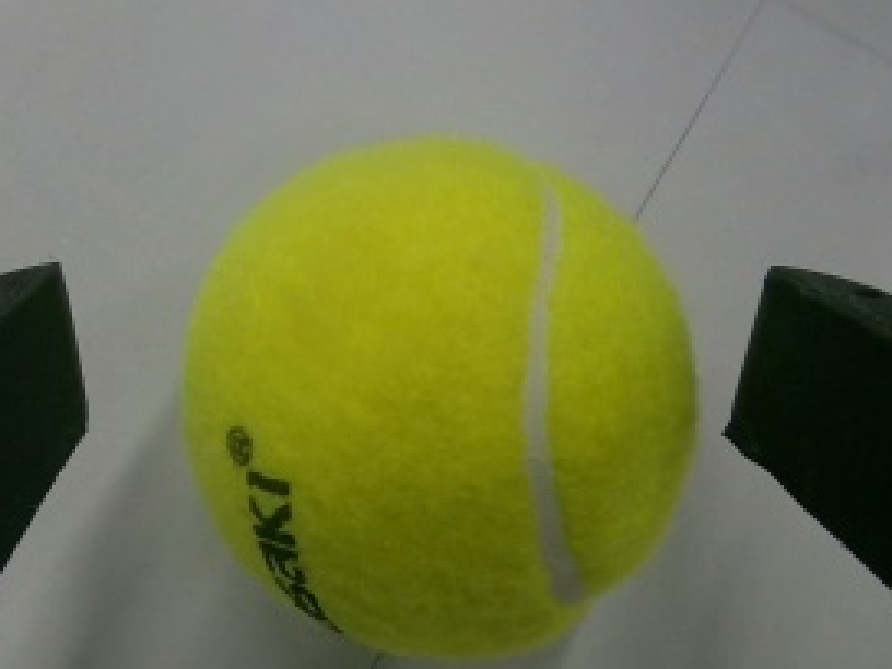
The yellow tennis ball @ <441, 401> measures 56 millimetres across.
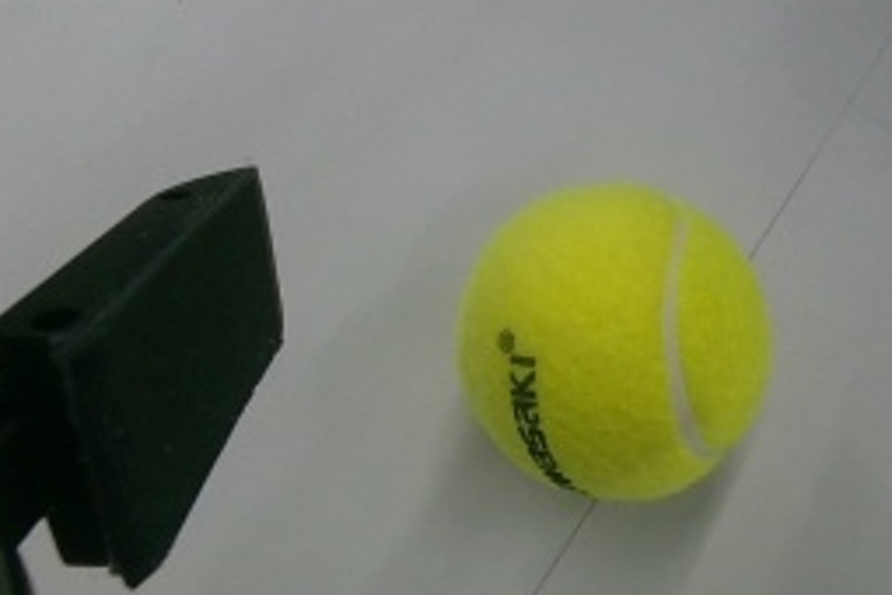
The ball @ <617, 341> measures 62 millimetres across.
